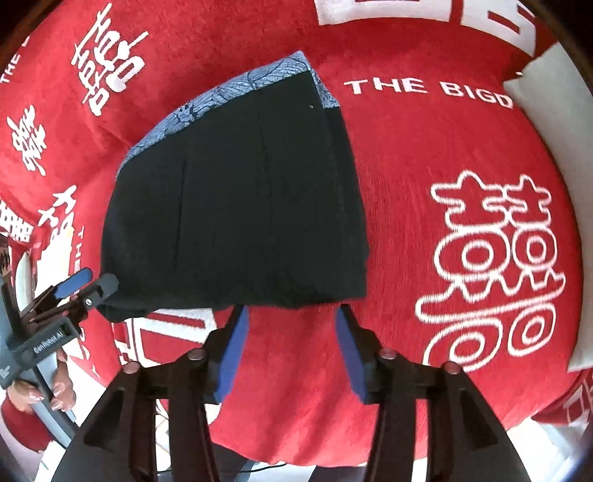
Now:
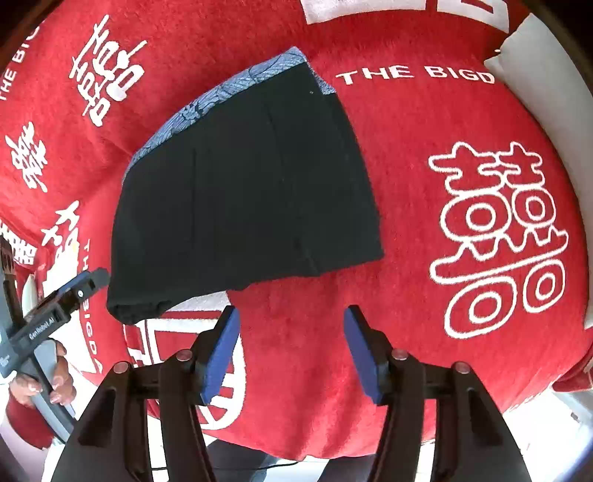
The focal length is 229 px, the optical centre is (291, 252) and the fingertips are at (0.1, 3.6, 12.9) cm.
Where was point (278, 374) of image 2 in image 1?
[253, 388]
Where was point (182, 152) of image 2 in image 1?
[172, 156]
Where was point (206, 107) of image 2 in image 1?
[201, 111]
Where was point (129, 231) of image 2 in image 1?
[118, 234]
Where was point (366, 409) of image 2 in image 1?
[338, 427]
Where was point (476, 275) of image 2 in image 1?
[462, 316]
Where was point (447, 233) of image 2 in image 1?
[439, 270]
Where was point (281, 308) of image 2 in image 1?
[260, 329]
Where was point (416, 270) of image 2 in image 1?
[401, 306]
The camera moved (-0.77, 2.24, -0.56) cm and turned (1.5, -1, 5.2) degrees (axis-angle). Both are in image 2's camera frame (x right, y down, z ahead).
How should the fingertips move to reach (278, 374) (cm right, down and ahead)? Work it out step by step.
Same point in image 1: (253, 388)
Lens distortion: too large to triangulate
Depth by eye ≈ 18.1 cm
Right of the camera ≈ -1.2 cm
Down from the camera ≈ 10.7 cm
Offset = (right, down, depth) - fingertips = (-1.2, 10.7, 18.1) - (0.1, 3.6, 12.9) = (-1.3, 7.1, 5.2) cm
Between the fingers? no
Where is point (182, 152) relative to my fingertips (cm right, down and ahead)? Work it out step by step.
Same point in image 1: (172, 156)
Lens distortion: too large to triangulate
Depth by eye ≈ 17.5 cm
Right of the camera ≈ -9.8 cm
Down from the camera ≈ -9.0 cm
Offset = (right, down, depth) - fingertips = (-9.8, -9.0, 17.5) - (0.1, 3.6, 12.9) = (-9.9, -12.6, 4.6) cm
Between the fingers? no
